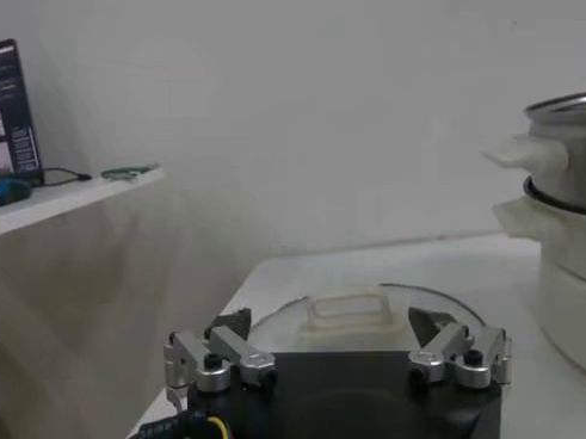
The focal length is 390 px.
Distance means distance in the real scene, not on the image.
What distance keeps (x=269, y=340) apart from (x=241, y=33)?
19.76 inches

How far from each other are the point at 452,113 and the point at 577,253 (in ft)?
1.25

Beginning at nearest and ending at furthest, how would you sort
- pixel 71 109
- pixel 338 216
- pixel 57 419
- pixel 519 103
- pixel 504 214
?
pixel 504 214 → pixel 519 103 → pixel 338 216 → pixel 71 109 → pixel 57 419

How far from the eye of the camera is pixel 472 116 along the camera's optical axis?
61.0 cm

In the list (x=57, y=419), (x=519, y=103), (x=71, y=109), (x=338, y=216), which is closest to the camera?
(x=519, y=103)

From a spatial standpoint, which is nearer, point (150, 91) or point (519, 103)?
point (519, 103)

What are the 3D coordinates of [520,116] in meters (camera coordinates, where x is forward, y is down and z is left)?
(0.592, -0.160, -0.355)

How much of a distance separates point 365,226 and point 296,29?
35.1cm

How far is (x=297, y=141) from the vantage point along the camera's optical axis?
27.21 inches

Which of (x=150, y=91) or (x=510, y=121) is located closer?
(x=510, y=121)

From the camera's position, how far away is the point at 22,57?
79.0 centimetres

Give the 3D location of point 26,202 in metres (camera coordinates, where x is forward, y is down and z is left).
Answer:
(0.500, -0.022, 0.331)

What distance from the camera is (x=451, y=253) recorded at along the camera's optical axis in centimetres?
60.7

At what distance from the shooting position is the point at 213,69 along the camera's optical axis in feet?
2.28

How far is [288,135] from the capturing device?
69.2 centimetres

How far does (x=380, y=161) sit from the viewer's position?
0.66 meters

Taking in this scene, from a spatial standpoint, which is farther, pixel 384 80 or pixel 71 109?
pixel 71 109

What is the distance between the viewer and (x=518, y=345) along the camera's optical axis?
1.216 feet

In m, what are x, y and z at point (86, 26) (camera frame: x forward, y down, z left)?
(0.737, -0.355, 0.380)

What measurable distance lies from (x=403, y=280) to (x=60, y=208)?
448mm

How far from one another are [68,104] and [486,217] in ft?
2.66

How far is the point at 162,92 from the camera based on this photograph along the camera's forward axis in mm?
730

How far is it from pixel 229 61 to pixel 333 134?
0.22 metres
